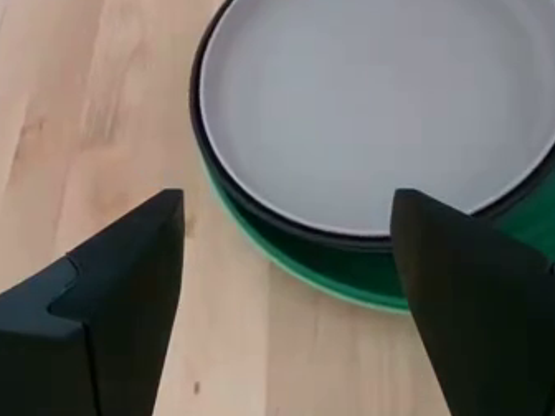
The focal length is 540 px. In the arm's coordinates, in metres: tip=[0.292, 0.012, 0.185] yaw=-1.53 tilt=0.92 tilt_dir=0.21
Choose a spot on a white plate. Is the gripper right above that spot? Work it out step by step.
White plate: at (393, 75)
Going straight down, the gripper lands at: (347, 360)
Gap right in the picture ~ 0.043 m
Gap up in the picture ~ 0.136 m
Picture right, in the arm's axes = (cos(yaw), sin(yaw)) = (cos(-1.53), sin(-1.53)) = (0.041, -0.999)
Picture up, in the arm's axes = (-sin(yaw), cos(yaw)) = (0.999, 0.041)
Move = gap right * picture right + gap up * picture up = 0.043 * (0.041, -0.999) + 0.136 * (0.999, 0.041) = (0.138, -0.037) m
New position = tip + move = (0.292, 0.012) + (0.138, -0.037) = (0.430, -0.025) m
Length of the move = sqrt(0.138**2 + (-0.037)**2) = 0.143 m
Lined up (within 0.02 m)? 0.143 >= 0.02, so no
